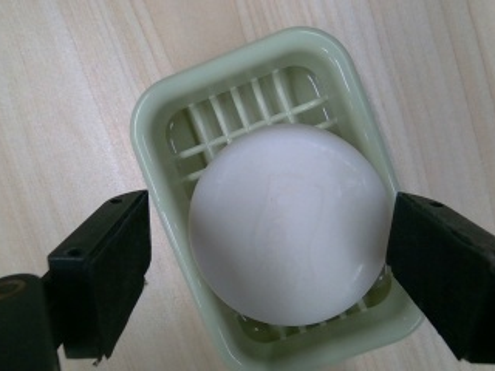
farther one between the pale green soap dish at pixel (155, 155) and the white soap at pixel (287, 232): the pale green soap dish
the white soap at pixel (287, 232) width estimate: 6 cm
